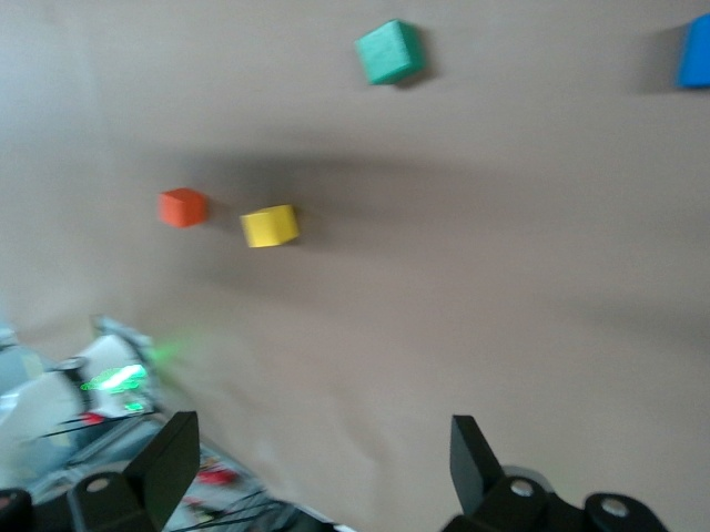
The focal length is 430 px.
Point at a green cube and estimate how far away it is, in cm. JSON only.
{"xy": [391, 52], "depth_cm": 43.7}
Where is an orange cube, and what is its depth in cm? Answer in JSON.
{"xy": [181, 205], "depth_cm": 68.2}
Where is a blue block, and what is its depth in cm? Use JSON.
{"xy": [693, 74], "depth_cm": 33.6}
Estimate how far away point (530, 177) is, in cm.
46.4
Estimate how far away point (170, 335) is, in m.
0.907
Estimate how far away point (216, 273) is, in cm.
76.6
